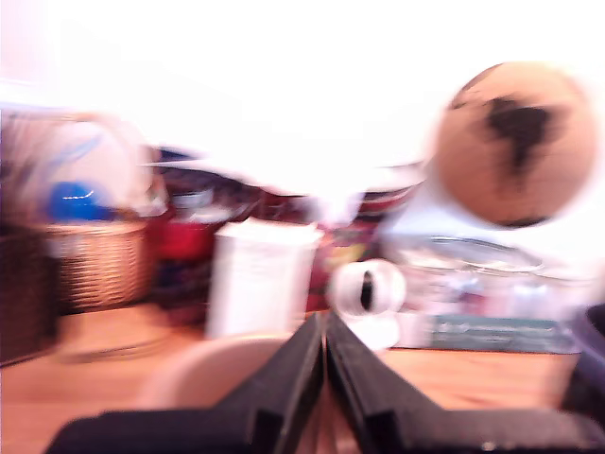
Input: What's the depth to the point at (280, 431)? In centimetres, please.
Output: Somewhere near 7.1 centimetres.
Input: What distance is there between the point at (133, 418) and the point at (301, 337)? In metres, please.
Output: approx 0.058 metres
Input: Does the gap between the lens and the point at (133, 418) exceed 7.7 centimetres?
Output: no
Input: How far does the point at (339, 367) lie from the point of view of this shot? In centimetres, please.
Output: Close to 9.8 centimetres.
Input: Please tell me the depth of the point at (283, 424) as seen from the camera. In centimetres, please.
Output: About 7.4 centimetres.
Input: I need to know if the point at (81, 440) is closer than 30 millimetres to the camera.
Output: no
